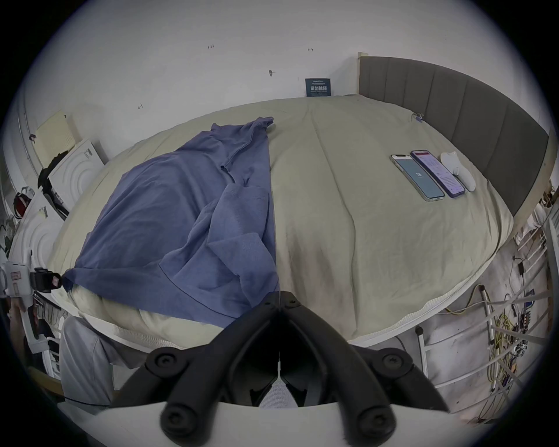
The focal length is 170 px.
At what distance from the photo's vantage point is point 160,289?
0.17 m

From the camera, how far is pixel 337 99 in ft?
2.22

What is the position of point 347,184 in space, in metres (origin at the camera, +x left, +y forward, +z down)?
(-0.114, 0.261, -0.067)

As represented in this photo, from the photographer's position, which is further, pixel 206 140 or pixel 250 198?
pixel 206 140

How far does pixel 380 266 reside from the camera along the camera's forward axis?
0.17 metres

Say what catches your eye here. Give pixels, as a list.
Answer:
- grey headboard (472, 122)

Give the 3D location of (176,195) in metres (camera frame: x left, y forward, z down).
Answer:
(0.202, 0.282, -0.055)

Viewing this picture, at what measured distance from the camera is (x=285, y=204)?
0.25m

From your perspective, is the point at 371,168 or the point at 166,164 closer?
the point at 371,168

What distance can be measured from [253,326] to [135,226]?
0.32 m

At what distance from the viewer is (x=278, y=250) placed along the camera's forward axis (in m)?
0.20

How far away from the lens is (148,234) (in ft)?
0.77

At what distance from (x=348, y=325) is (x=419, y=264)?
0.12 meters

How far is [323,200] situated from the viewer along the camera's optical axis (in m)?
0.24

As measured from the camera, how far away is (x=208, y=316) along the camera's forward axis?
149 millimetres

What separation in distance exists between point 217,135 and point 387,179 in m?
0.41

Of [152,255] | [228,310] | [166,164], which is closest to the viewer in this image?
[228,310]

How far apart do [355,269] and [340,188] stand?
0.455 feet
